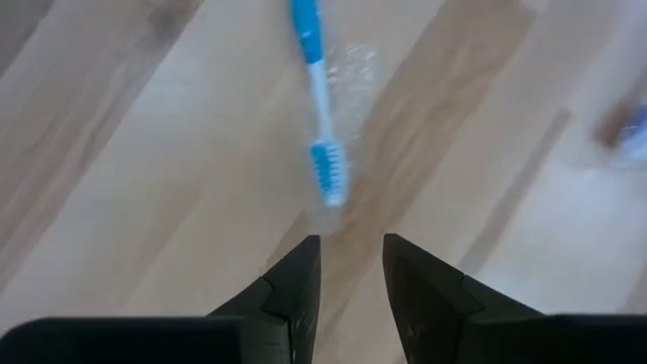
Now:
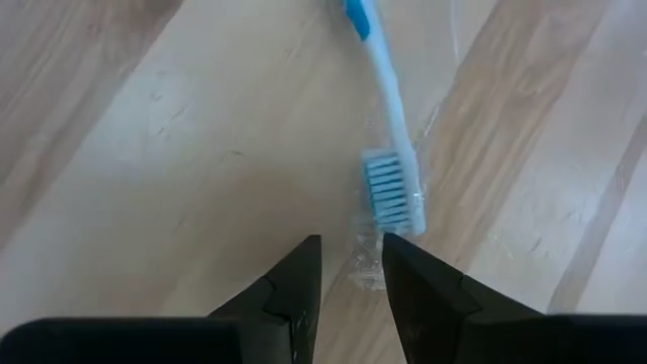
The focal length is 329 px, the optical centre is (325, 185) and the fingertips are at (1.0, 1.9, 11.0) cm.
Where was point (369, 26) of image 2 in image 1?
[313, 56]
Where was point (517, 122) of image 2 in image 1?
[439, 122]
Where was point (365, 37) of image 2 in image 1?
[310, 64]
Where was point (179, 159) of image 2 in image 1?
[181, 146]
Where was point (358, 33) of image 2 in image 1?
[306, 59]
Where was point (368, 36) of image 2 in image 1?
[311, 65]
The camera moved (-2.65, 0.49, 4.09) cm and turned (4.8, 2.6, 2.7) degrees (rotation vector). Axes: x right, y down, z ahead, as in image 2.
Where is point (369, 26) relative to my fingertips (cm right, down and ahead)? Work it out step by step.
Same point in image 1: (313, 56)
Lens distortion: small
Without the rotation = (313, 56) rotated by (-4.8, -2.6, -2.7) degrees = (293, 88)
Disparity in x = 293 - 369 = -76 px
Pixels from centre = 293 - 325 = -32 px
Depth = (focal length * move right - pixels from centre * move ahead) / disparity = (329 * (-2.65) - (-32) * 4.09) / (-76) = (-871.85 - (-130.88)) / (-76) = -740.97 / (-76) = 9.7 cm
Right of the camera = (x - centre x) * depth / focal length = (369 - 325) * 9.7 / 329 = 1.3 cm
Down from the camera = (y - centre y) * depth / focal length = (26 - 185) * 9.7 / 329 = -4.7 cm
From the fingertips = (right, down, depth) - fingertips = (1.3, -4.7, 9.7) - (1.0, 1.9, 11.0) = (0.3, -6.6, -1.3) cm
Between the fingers? no
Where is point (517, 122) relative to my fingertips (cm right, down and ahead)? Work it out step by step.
Same point in image 1: (439, 122)
Lens distortion: small
Without the rotation = (439, 122) rotated by (-4.8, -2.6, -2.7) degrees = (419, 146)
Disparity in x = 419 - 517 = -98 px
Pixels from centre = 419 - 325 = 94 px
Depth = (focal length * move right - pixels from centre * move ahead) / disparity = (329 * (-2.65) - 94 * 4.09) / (-98) = (-871.85 - 384.46) / (-98) = -1256.31 / (-98) = 12.8 cm
Right of the camera = (x - centre x) * depth / focal length = (517 - 325) * 12.8 / 329 = 7.5 cm
Down from the camera = (y - centre y) * depth / focal length = (122 - 185) * 12.8 / 329 = -2.5 cm
From the fingertips = (right, down, depth) - fingertips = (7.5, -2.5, 12.8) - (1.0, 1.9, 11.0) = (6.5, -4.4, 1.8) cm
Between the fingers? no
